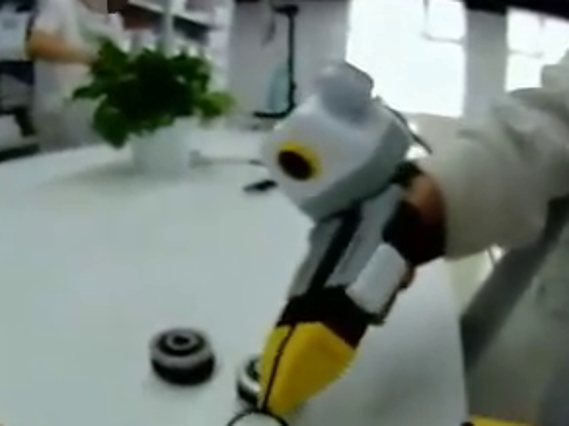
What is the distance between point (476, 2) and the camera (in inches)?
171.01

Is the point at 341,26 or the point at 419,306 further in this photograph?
the point at 341,26

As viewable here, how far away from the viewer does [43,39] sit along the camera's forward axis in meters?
1.307

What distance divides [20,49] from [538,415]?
8.692ft

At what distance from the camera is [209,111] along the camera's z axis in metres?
0.877

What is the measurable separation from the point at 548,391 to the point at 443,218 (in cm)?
16.3

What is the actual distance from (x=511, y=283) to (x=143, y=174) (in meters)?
0.771

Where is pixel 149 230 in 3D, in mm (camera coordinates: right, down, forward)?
(-175, 22, 518)

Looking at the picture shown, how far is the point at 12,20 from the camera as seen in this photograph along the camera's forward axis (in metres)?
1.815

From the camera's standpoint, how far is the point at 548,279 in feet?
0.948

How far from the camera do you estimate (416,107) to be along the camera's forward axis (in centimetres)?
478.0

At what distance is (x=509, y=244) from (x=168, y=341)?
252 mm

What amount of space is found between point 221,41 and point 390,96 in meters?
2.106

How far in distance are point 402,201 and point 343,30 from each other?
529.3 cm

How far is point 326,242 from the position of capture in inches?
9.98

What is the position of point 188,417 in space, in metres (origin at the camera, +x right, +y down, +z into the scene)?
(-0.053, 0.117, 0.212)

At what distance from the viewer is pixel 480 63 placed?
451.4 centimetres

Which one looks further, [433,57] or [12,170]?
[433,57]

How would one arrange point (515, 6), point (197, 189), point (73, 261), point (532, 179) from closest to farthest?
point (532, 179)
point (73, 261)
point (197, 189)
point (515, 6)

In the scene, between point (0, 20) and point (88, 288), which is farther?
point (0, 20)

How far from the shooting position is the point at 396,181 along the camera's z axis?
0.755ft

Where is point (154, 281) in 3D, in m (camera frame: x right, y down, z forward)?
(-0.123, 0.065, 0.379)

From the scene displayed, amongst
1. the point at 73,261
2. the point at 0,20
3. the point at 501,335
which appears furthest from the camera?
the point at 0,20
